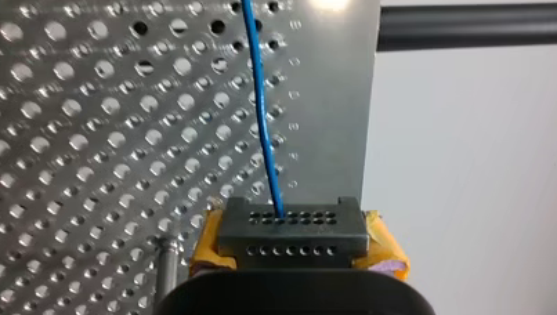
The range from the camera to the table at (93,127) is 23.5cm.
In camera coordinates, the surface at (212,192) has a depth of 26.3cm.
Comparing the surface at (340,83) with the surface at (387,78), the object at greater depth is the surface at (387,78).
The distance of the surface at (272,33) from the table at (93,127) is about 11.3cm.
Weighing the surface at (321,86) against the surface at (442,58) for camera distance, the nearer is the surface at (321,86).
